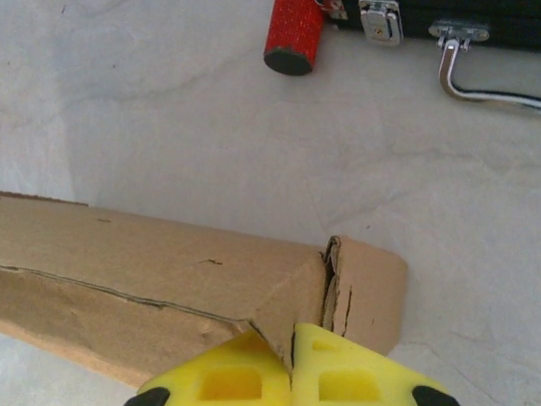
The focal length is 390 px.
Which is nearer to the camera, would you say: the point at (52, 56) or the point at (298, 387)?
A. the point at (298, 387) B. the point at (52, 56)
Answer:
A.
Need the camera-distance difference: the point at (99, 116) minus the point at (427, 314).
A. 35.1 cm B. 16.1 cm
Answer:
B.
Now determine: the point at (514, 362) or the point at (20, 385), which is farther from the camera?
A. the point at (20, 385) B. the point at (514, 362)
Answer:
A.
Guess how far the point at (535, 262) is from the lens.
A. 21.8 cm B. 33.8 cm C. 14.1 cm
Answer:
A.
